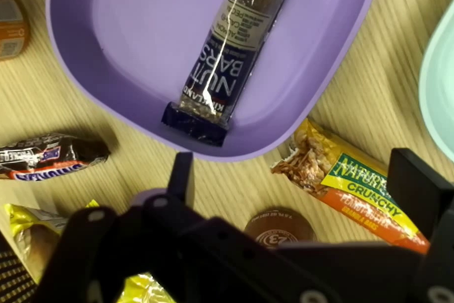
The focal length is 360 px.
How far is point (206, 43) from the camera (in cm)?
22.5
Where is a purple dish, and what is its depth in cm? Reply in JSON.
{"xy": [141, 23], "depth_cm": 25.3}
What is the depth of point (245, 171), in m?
0.27
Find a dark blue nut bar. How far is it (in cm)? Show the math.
Pixel: (230, 48)
Edges: (212, 26), (261, 48)
Apparent size = sqrt((261 - 212)^2 + (48 - 26)^2) = 54 px
Actual size ≈ 3.3 cm
Depth = focal length * actual size / apparent size = 360 * 3.3 / 54 = 22.0 cm
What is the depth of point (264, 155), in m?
0.26
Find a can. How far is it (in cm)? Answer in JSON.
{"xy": [281, 227], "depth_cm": 24.7}
